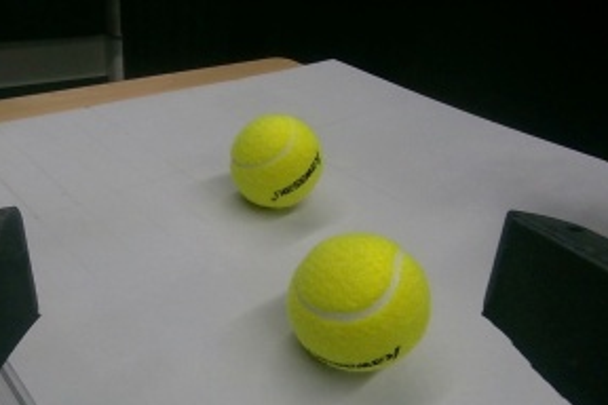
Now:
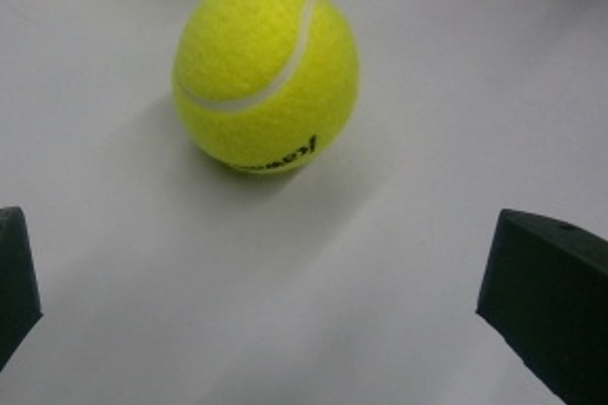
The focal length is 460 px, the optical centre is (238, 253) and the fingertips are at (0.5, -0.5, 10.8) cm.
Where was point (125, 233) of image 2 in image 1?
[234, 404]
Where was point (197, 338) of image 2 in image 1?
out of view
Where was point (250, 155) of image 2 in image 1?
[348, 354]
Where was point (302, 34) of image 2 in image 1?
[396, 275]
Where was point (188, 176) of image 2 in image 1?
[285, 364]
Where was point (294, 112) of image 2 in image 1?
[387, 327]
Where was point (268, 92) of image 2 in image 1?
[370, 311]
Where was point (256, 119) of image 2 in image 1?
[359, 329]
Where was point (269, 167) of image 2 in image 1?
[359, 367]
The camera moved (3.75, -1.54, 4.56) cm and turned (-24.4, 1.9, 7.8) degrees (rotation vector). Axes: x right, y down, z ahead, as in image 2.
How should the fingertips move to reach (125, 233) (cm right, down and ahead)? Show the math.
In image 1: (234, 404)
Lens distortion: small
Corrected for the turn = (234, 404) rotated by (24.4, -1.9, -7.8) degrees = (226, 204)
Parallax in x = 226 − 125 = 101 px
Pixels from centre = 226 − 238 = -12 px
Depth = (focal length × move right − pixels from centre × move ahead) / parallax = (460 × 3.75 − (-12) × 4.56) / 101 = (1725 − (-54.72)) / 101 = 1779.72 / 101 = 17.6 cm
Right of the camera = (x − centre x) × depth / focal length = (125 − 238) × 17.6 / 460 = -4.3 cm
Down from the camera = (y − centre y) × depth / focal length = (233 − 253) × 17.6 / 460 = -0.8 cm
Offset = (right, down, depth) − fingertips = (-4.3, -0.8, 17.6) − (0.5, -0.5, 10.8) = (-4.8, -0.3, 6.8) cm
If I closed now, would that point be between the fingertips? no
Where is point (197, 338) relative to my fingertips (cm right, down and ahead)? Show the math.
In image 1: out of view, so can't triangulate
Estimated depth ≈ 15.7 cm
Right of the camera = (x − centre x) × depth / focal length = (197 − 238) × 15.7 / 460 = -1.4 cm
Down from the camera = (y − centre y) × depth / focal length = (338 − 253) × 15.7 / 460 = 2.9 cm
Offset = (right, down, depth) − fingertips = (-1.4, 2.9, 15.7) − (0.5, -0.5, 10.8) = (-1.9, 3.4, 4.9) cm
If I closed now, would that point be between the fingertips? no
